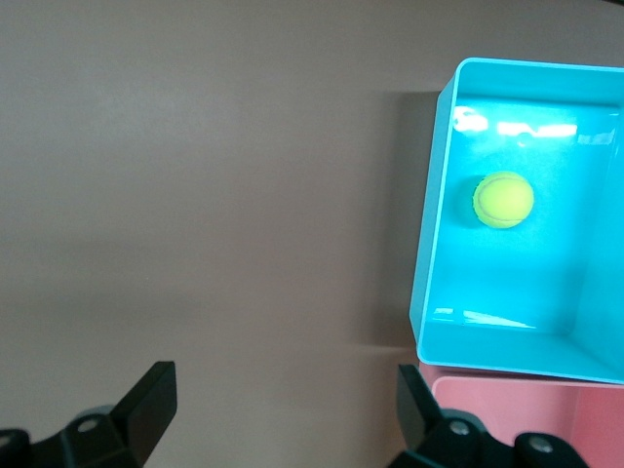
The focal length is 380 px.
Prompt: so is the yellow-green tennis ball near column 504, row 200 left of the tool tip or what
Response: No

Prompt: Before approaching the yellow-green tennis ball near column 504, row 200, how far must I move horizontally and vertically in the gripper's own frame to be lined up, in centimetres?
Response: Right by 22.4 centimetres, up by 6.9 centimetres

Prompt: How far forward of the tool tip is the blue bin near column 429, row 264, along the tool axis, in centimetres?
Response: 23.2 centimetres

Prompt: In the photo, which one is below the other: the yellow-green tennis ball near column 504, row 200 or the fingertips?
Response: The fingertips

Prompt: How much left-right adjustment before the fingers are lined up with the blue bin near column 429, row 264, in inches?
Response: Right by 5.3 inches

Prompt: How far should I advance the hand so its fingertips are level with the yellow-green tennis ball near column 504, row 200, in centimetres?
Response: 25.9 centimetres

